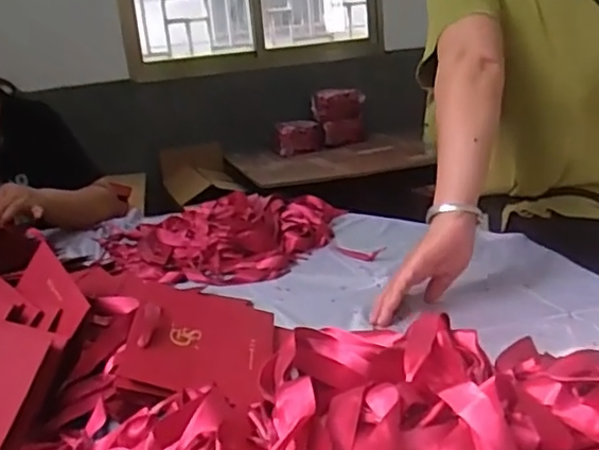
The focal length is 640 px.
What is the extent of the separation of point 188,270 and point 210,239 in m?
0.076

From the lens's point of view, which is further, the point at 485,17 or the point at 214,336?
the point at 485,17

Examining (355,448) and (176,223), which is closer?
(355,448)

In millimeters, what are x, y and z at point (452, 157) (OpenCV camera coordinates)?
(181, -80, 771)

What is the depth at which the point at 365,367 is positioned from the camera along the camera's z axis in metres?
0.489

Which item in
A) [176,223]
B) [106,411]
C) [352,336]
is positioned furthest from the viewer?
[176,223]

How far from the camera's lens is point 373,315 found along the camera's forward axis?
0.744 metres

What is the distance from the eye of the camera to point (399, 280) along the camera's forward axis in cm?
73.1

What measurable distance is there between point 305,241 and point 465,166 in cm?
33.3

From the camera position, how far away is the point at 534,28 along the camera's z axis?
93.5cm

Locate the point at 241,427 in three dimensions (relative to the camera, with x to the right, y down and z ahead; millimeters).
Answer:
(-39, 134, 426)

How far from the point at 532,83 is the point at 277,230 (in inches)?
17.13

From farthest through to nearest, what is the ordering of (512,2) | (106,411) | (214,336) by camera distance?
(512,2) > (214,336) > (106,411)

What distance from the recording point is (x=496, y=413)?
398 millimetres

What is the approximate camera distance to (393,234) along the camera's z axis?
107.4 centimetres

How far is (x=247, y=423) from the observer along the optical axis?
0.431 m

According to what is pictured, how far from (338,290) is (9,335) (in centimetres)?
41.6

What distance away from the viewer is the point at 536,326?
0.712 metres

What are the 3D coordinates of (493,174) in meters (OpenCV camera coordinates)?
(0.287, -0.075, 0.966)

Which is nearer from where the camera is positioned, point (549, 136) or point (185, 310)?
point (185, 310)

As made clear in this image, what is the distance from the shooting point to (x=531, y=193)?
97.1cm

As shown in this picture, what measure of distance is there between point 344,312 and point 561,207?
391 mm

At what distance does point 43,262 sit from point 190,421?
12.02 inches
